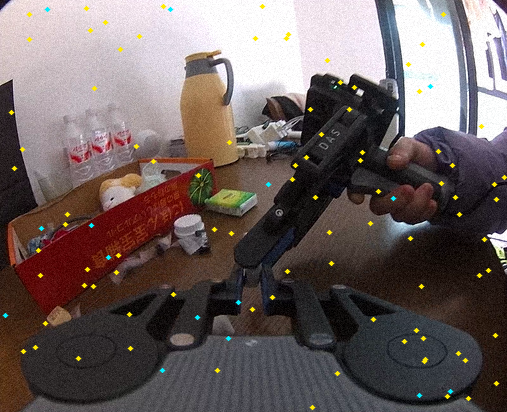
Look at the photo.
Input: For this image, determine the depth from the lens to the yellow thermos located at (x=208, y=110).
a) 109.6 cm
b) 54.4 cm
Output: b
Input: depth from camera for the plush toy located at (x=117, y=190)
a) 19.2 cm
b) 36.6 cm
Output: b
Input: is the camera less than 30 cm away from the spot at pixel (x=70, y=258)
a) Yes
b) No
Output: a
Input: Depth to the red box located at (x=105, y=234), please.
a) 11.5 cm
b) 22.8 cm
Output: b
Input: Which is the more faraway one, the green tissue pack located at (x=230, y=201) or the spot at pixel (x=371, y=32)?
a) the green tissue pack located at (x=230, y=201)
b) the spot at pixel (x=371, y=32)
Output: b
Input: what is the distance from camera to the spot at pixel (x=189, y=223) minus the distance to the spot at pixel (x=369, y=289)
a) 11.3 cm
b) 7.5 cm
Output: a
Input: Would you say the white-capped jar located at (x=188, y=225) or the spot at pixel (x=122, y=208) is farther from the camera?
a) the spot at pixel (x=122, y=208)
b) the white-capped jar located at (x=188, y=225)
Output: b
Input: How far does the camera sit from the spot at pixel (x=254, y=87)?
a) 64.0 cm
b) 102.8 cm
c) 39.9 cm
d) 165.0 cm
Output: b
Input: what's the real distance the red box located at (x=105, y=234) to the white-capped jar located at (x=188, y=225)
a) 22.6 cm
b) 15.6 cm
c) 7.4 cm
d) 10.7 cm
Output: d
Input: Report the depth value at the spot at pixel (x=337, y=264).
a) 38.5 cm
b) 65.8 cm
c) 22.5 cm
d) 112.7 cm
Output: c
